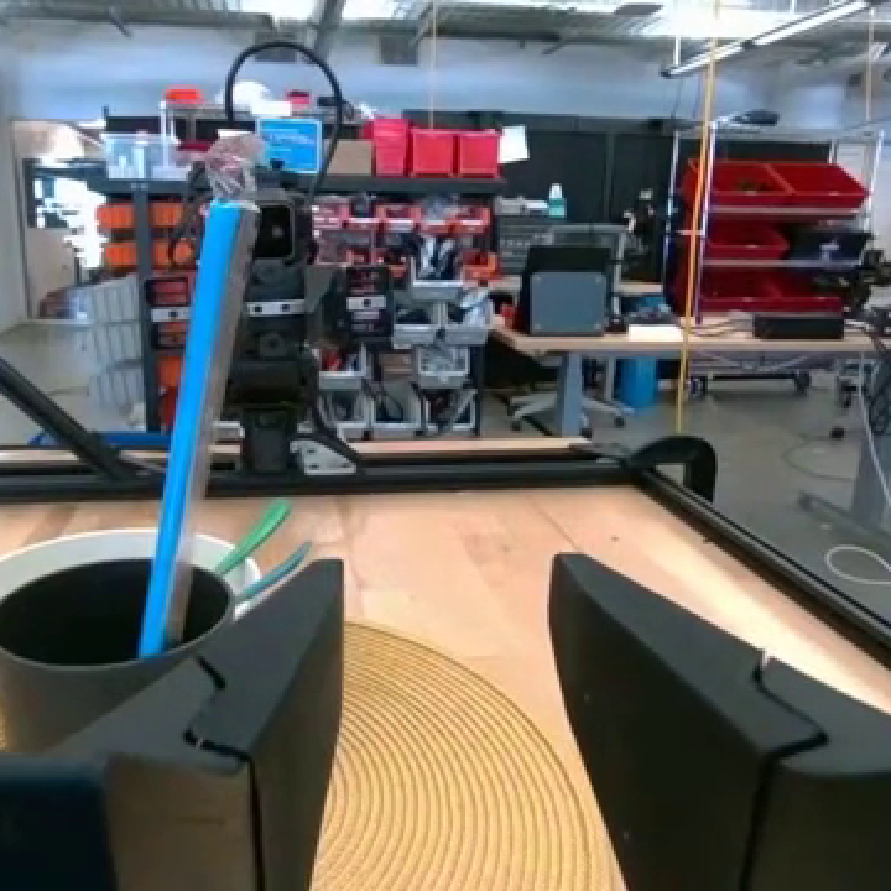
**Question:** Which way is the cup at (63, 627) from the gripper, left or right?
**Answer:** left

**Question:** Estimate depth: the cup at (63, 627). Use mm. Just the number.
**Answer:** 274

**Question:** Find the gripper-frame vertical offset from the pointing axis to the cup at (63, 627). Use mm. Just the number. Positive means down.
**Answer:** +99

